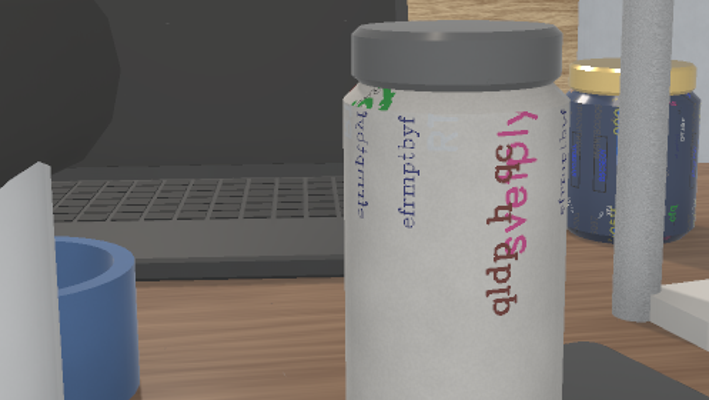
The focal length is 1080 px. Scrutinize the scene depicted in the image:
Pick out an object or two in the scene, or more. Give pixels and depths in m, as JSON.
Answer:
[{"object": "jar", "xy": [455, 267], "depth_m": 0.278}]

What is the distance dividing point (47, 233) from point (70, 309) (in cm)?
11.0

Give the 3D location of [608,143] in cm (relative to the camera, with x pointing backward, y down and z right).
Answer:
(-59.6, -3.1, 13.9)

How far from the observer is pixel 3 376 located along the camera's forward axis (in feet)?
0.84

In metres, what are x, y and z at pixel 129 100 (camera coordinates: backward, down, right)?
(-0.751, -0.069, -0.157)

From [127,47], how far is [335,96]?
151 millimetres

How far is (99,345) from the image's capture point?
1.254 feet

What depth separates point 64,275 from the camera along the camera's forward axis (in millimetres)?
441

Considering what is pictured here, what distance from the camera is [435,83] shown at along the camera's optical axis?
10.68 inches

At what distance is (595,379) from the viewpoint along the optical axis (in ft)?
1.30

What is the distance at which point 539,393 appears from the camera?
29.4cm

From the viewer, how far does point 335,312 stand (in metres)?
0.50

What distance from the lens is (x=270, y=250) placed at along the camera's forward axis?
0.56 meters

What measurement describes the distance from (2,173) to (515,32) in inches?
5.07
